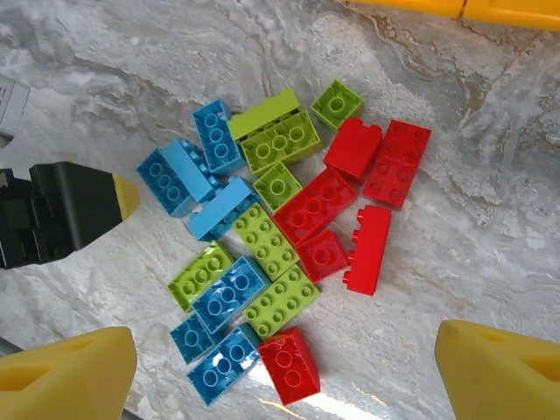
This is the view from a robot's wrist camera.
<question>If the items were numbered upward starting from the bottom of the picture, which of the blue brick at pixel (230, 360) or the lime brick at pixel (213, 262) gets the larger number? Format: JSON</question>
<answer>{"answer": "the lime brick"}</answer>
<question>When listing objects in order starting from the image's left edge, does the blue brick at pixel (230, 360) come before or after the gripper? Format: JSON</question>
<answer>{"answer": "before"}</answer>
